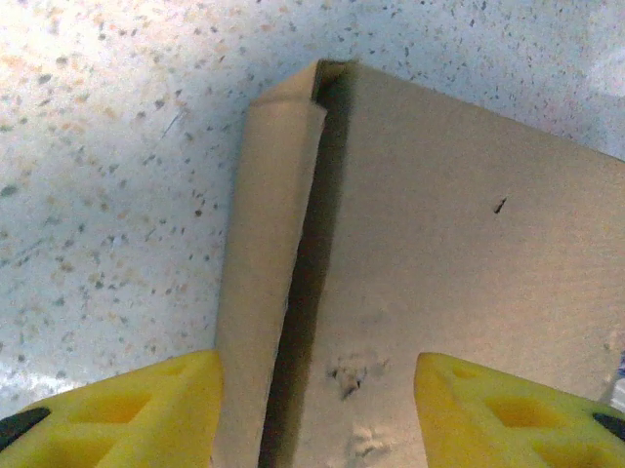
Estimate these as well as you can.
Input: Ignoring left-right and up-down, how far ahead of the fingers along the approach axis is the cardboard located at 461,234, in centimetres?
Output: 5.3 centimetres more.
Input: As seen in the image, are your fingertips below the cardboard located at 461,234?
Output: Yes.
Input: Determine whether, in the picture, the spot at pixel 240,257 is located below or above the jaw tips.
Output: In the picture, the spot at pixel 240,257 is above the jaw tips.
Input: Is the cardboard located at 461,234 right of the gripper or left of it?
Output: Going by the photo, right.
